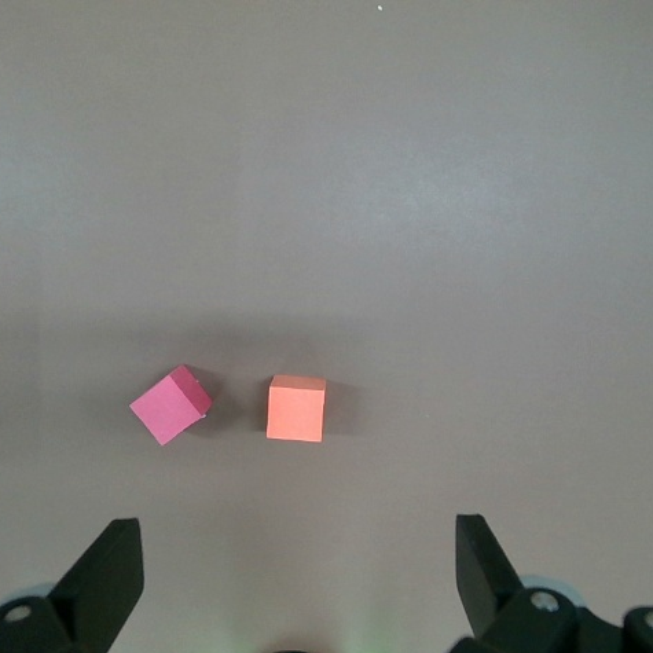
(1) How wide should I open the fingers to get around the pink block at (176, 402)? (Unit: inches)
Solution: 2.9
